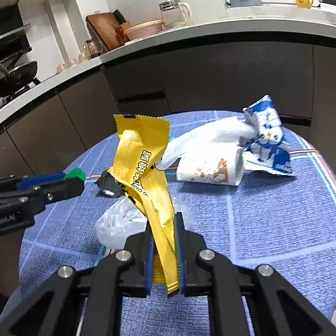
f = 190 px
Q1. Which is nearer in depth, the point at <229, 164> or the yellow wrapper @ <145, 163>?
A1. the yellow wrapper @ <145, 163>

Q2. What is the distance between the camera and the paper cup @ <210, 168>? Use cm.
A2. approximately 24.5 centimetres

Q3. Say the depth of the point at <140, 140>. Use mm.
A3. approximately 128 millimetres

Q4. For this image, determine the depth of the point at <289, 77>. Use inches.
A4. approximately 21.9 inches

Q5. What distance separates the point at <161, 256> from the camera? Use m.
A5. approximately 0.099 metres

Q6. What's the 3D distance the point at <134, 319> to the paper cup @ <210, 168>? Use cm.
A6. approximately 20.4 centimetres

